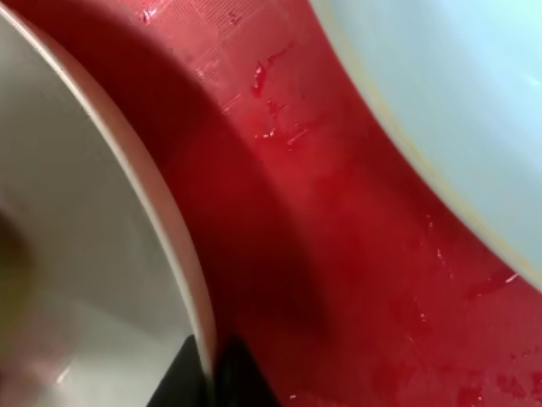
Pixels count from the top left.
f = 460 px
Input: Can you measure the surface at x=355, y=210 to the surface at x=4, y=249?
Output: 9 cm
Input: I'd like the distance from the camera to the surface at x=348, y=217.
Output: 8 cm
Input: What distance separates the surface at x=20, y=88 from the camera?
Output: 10 cm
Input: Along the viewing direction, how far away is the surface at x=4, y=249?
Output: 11 cm
